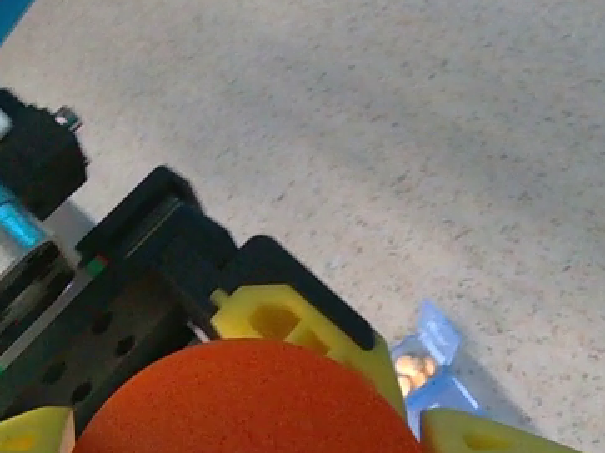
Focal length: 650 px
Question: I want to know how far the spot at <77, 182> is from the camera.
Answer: 132 mm or so.

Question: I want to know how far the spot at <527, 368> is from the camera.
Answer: 367 mm or so.

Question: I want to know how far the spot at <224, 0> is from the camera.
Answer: 543 mm or so.

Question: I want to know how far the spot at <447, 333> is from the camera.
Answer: 339 mm or so.

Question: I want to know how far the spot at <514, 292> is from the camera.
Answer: 382 mm or so.

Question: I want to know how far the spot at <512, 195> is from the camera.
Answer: 398 mm or so.

